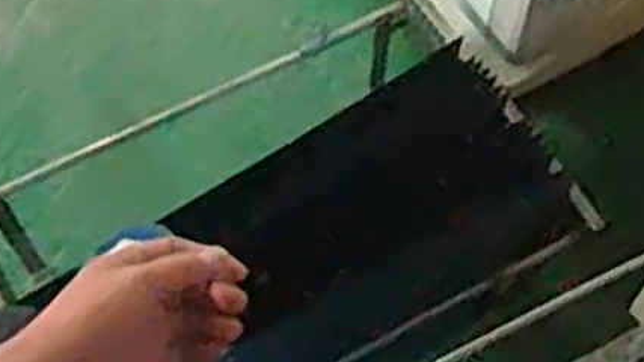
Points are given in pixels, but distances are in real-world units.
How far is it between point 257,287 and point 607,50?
2.053ft

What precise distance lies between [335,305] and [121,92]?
0.602 metres

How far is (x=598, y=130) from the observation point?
1524 millimetres

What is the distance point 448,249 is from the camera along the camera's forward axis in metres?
1.342

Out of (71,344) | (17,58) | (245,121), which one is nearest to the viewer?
(71,344)

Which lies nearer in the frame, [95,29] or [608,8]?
[608,8]

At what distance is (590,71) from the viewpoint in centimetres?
152.7

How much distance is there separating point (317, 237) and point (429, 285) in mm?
166

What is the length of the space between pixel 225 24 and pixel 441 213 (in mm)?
595

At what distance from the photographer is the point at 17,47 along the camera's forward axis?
65.41 inches

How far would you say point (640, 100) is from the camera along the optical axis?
150.9 centimetres

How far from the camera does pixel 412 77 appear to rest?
1286mm

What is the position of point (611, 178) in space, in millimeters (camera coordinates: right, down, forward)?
(409, -3, 1523)

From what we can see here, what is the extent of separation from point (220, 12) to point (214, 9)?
0.035 ft

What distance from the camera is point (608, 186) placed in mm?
1522

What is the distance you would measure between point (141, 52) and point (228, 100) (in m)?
0.334

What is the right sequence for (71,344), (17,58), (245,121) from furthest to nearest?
(17,58), (245,121), (71,344)

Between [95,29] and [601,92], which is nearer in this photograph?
[601,92]

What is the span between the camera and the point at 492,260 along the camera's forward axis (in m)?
1.360

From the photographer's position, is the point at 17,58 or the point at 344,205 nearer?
the point at 344,205

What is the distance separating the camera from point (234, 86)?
1430mm

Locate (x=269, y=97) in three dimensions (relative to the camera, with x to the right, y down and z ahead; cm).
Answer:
(-7.0, -11.1, 144.6)

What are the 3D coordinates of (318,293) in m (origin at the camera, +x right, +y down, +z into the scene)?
(-0.004, 0.134, 1.295)
